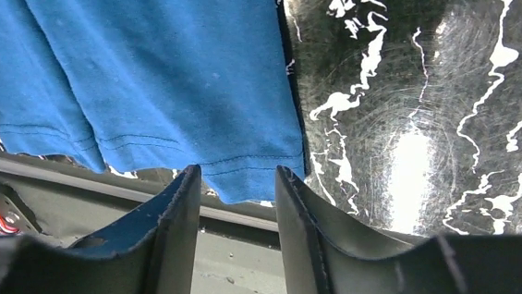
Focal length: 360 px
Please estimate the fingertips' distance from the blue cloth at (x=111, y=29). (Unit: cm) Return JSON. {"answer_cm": 8.3}
